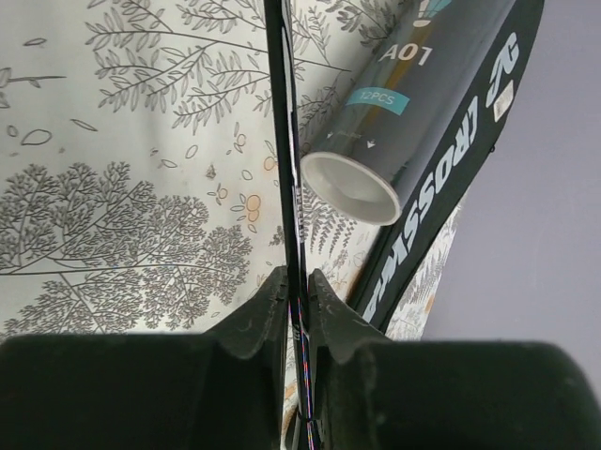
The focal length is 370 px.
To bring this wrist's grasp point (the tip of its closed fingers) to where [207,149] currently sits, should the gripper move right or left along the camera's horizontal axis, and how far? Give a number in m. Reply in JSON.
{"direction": "left", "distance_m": 0.042}

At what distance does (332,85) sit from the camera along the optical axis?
0.23 m

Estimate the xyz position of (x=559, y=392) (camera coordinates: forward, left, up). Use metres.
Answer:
(0.031, -0.022, -0.014)

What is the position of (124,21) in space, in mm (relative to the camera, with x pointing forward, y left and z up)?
(125, 61, 72)

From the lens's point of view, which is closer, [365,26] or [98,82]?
[98,82]

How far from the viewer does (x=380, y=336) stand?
0.261 feet

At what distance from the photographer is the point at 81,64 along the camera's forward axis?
0.12m

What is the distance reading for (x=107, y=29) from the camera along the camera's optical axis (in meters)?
0.12

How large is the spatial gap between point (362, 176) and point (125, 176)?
118 millimetres

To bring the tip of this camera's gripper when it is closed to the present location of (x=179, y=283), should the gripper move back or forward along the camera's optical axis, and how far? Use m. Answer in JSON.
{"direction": "forward", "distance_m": 0.032}

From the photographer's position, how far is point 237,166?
18.8 centimetres

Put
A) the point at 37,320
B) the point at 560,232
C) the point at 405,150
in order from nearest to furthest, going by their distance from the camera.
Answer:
the point at 37,320 → the point at 405,150 → the point at 560,232

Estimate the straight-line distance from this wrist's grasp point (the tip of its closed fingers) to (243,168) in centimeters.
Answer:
7.2

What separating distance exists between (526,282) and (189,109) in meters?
0.69

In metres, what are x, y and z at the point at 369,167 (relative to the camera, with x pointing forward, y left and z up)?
(0.190, -0.035, 0.032)

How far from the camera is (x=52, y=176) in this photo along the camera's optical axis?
12.2 cm

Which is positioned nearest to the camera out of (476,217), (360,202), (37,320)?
(37,320)

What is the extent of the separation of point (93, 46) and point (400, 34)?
183 millimetres

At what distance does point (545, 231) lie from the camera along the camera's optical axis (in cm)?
63.3

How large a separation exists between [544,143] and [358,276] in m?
0.49

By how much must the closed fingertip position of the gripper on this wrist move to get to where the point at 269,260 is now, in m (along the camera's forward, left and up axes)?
(0.086, 0.019, -0.001)

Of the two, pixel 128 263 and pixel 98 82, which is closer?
pixel 98 82

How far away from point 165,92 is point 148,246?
6.5 cm

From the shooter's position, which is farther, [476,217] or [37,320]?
[476,217]

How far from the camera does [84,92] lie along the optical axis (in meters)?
0.12

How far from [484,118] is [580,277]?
33.3 cm

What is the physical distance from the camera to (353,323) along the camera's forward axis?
0.09 metres
